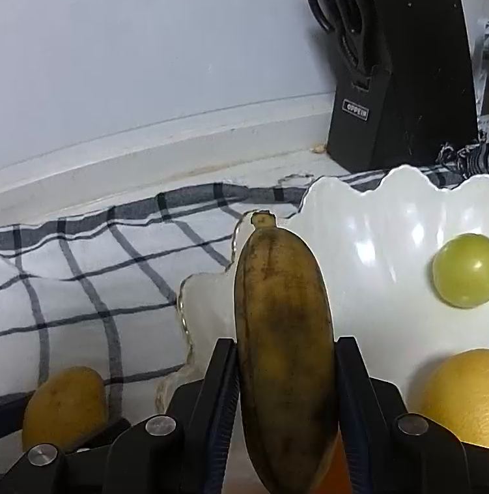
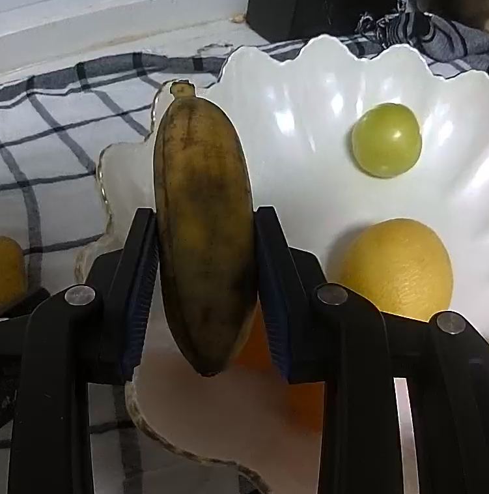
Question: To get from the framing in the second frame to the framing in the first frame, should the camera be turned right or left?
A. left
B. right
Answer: A

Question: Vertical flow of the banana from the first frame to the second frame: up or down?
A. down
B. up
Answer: B

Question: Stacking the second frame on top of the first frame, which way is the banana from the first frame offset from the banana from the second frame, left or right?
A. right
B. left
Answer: A

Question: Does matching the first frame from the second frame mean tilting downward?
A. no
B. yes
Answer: A

